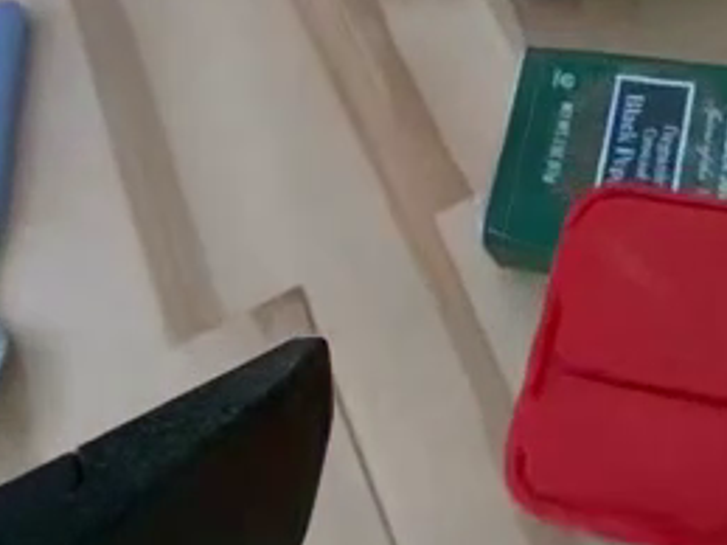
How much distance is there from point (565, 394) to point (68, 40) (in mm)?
251

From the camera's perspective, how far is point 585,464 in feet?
0.509

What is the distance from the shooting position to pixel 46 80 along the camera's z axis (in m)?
0.341

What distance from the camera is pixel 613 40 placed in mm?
269

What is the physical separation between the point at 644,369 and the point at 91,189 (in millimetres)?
216

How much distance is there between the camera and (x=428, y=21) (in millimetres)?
295

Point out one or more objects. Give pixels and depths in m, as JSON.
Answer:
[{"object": "red box", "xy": [663, 369], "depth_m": 0.155}]

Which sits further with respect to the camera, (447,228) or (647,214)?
(447,228)

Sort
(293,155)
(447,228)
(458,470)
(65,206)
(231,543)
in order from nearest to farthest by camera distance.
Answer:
(231,543) → (458,470) → (447,228) → (293,155) → (65,206)

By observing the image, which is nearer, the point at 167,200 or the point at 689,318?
the point at 689,318

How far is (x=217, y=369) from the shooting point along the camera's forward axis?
0.281 m

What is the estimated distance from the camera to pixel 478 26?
288 millimetres

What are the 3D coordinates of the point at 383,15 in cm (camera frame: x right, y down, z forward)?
(0.7, -8.5, 30.2)

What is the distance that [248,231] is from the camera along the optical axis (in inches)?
11.52

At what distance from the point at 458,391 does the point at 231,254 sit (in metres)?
0.085

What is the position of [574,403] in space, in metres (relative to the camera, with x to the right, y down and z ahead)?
(0.037, 0.023, 0.159)

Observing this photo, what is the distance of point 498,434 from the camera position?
0.803 ft

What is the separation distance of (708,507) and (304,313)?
0.153 meters
